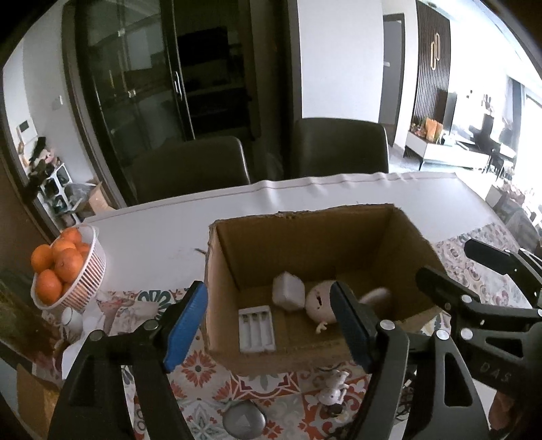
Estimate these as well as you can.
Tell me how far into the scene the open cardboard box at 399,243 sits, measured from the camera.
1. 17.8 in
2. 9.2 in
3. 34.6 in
2
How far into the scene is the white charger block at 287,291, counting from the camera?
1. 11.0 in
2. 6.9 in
1
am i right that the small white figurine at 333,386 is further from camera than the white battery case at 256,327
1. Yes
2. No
2
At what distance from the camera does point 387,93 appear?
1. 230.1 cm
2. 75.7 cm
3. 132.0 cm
1
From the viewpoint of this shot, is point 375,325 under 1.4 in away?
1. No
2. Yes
1
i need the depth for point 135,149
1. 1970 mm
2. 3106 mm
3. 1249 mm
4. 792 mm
3
